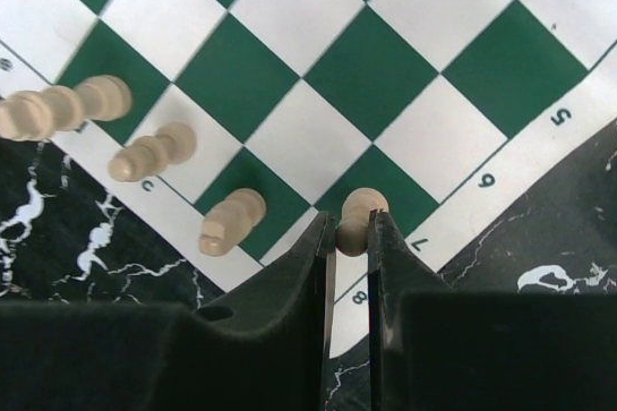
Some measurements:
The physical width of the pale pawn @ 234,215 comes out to 0.6 inches.
